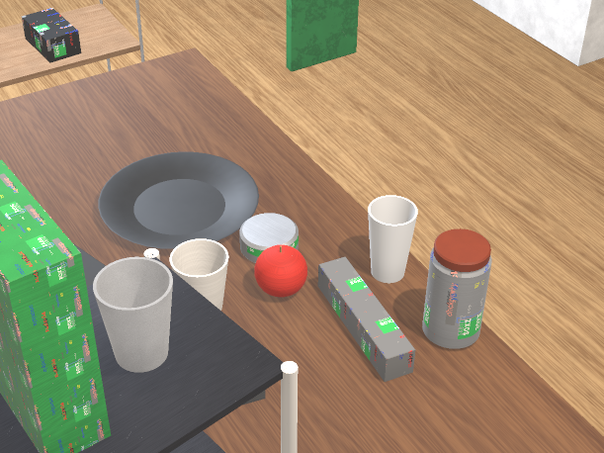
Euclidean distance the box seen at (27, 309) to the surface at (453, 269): 0.62 m
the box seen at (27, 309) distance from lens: 0.78 m
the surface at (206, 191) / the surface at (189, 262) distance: 0.24 m
